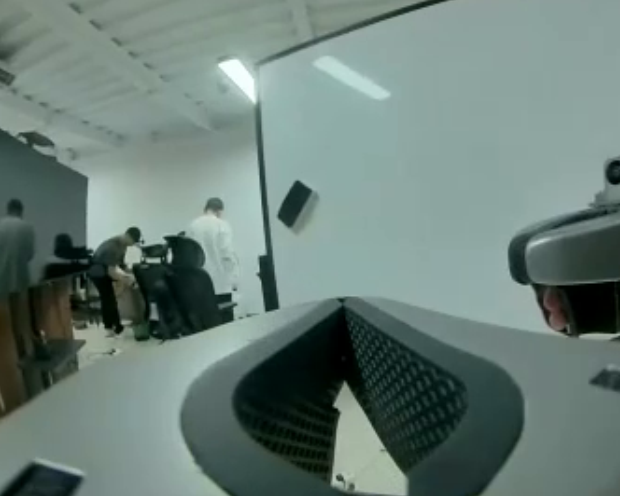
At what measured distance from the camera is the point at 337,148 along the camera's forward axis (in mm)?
644

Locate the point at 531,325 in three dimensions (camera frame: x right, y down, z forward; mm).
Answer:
(448, 194, 512)

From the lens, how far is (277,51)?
7.649 ft

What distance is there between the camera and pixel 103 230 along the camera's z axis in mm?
4217

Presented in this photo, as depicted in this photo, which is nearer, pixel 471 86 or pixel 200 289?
pixel 471 86

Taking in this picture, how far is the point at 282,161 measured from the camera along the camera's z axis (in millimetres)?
717

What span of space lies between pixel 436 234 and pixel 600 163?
38.7 centimetres

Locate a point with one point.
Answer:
[344, 312]

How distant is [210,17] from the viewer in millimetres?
1742

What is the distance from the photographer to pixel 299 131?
68.3 centimetres

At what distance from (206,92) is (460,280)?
3.57m

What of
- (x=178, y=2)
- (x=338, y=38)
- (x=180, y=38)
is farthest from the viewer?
(x=180, y=38)

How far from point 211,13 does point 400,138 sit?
219.7 cm

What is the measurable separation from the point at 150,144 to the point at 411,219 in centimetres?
466.6

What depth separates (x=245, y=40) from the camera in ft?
6.91

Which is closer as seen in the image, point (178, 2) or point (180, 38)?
point (178, 2)

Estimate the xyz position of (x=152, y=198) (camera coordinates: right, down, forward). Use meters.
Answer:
(-2.415, -0.632, 4.075)

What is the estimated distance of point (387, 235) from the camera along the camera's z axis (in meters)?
0.62
